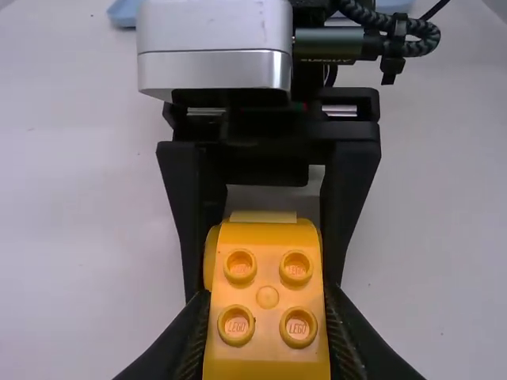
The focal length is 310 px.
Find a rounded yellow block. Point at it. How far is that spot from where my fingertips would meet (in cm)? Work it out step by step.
Where the fingertips would meet: at (261, 305), depth ≈ 9.5 cm
Rounded yellow block: at (268, 297), depth ≈ 8.8 cm
Ahead = object depth - fingertip depth = 8.8 - 9.5 = -0.7 cm
Right of the fingertips ≈ 0.2 cm
Down from the fingertips ≈ -0.5 cm
Total distance = √(ahead² + right² + down²) = √((-0.7)² + 0.2² + (-0.5)²) = 0.9 cm
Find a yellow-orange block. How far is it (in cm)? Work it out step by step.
Location: (267, 348)
Opposite edges: (211, 295), (323, 295)
Apparent span = 323 - 211 = 112 px
Real span ≈ 3.2 cm
Depth = focal length × real span / apparent span = 310 × 3.2 / 112 = 8.9 cm
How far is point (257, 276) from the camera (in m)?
0.092
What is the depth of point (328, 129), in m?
0.128
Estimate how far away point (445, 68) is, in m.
0.291
